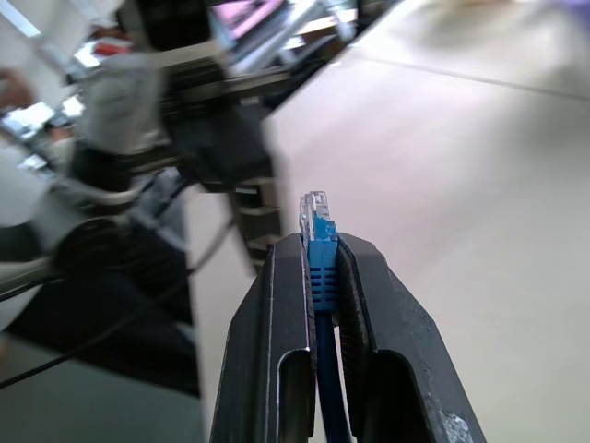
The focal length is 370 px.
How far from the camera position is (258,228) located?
0.151 meters

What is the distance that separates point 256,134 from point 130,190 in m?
0.198

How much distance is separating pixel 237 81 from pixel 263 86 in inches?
0.57

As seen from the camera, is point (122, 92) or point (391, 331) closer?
point (391, 331)

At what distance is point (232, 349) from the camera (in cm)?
6.5

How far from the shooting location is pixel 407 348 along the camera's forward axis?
60mm

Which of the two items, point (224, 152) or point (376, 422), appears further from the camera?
point (224, 152)

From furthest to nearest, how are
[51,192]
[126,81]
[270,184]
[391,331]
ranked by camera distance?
1. [51,192]
2. [126,81]
3. [270,184]
4. [391,331]

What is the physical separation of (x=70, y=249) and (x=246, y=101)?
0.763 feet

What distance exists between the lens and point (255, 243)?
155mm

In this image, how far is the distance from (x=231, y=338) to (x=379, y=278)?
31 mm

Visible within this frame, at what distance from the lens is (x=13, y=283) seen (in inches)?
11.85

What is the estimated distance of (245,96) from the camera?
18.9 cm

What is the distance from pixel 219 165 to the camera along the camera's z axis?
0.144 m

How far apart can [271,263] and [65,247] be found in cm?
30.4

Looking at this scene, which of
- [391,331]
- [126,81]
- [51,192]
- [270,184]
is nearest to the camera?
[391,331]

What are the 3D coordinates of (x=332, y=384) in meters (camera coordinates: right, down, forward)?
(0.009, 0.033, 0.073)

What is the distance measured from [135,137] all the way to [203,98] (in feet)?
0.369

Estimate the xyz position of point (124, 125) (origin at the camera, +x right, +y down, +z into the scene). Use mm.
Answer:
(-118, -69, 258)

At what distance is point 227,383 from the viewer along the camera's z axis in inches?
2.37

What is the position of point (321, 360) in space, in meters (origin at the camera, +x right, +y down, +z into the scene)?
(0.006, 0.029, 0.076)

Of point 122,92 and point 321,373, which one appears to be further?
point 122,92

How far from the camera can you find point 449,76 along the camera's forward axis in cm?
41.2
